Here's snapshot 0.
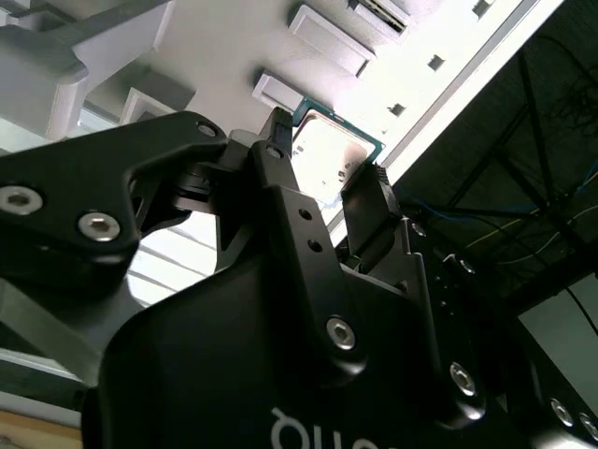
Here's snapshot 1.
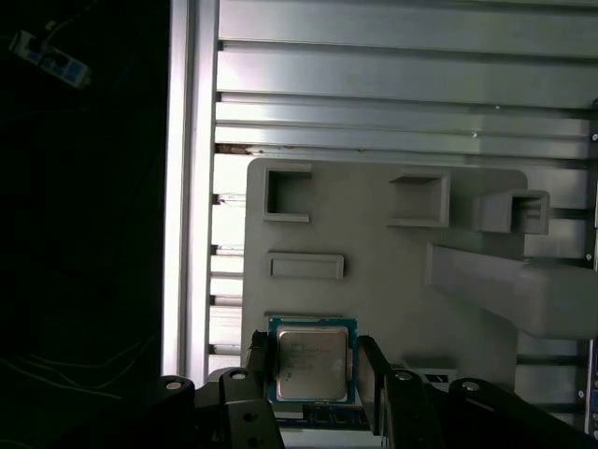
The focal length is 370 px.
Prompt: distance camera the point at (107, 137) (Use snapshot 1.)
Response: The point at (107, 137) sits about 110.0 cm away.

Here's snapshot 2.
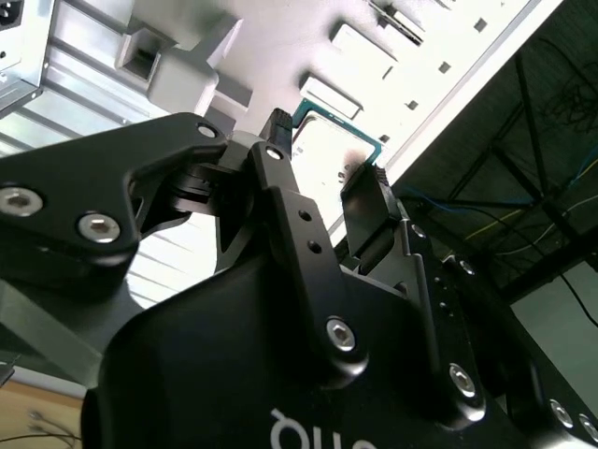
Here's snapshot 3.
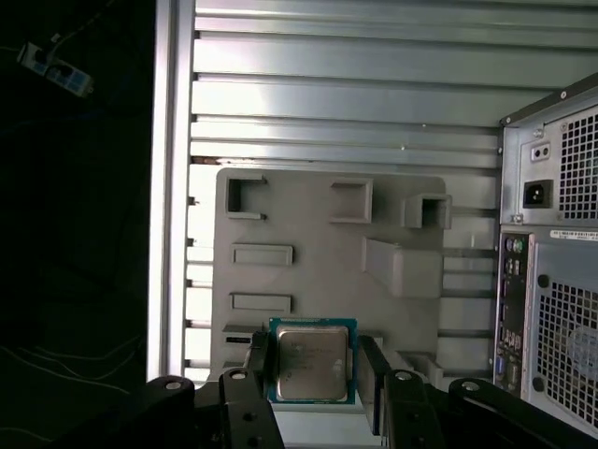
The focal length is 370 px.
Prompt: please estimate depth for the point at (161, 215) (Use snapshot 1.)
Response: 111.6 cm or so.

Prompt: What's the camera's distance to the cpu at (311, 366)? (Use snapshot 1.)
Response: About 15.5 cm.

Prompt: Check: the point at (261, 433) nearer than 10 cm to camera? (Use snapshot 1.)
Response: yes

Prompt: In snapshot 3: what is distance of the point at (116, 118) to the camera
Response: About 116.9 cm from the camera.

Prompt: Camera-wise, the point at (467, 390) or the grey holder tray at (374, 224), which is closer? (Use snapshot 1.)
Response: That's the point at (467, 390).

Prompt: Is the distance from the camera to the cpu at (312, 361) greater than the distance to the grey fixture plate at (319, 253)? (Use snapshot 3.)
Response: no

